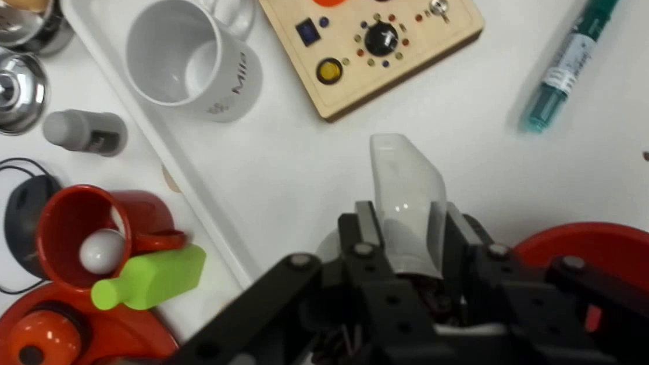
- Of the point at column 71, row 22 and the point at column 544, row 166, which lies nearer to the camera?
= point at column 544, row 166
- Estimate the real-world distance between the point at column 544, row 166 and the point at column 310, row 247. In centimeters, please. Digits only.
= 21.3
- How far back from the lens is the point at column 338, row 44, in centimeters? Digits only.
= 36.3
- Tell me the distance from the viewpoint to the point at column 310, row 247. In centimeters, please. Digits only.
= 39.4
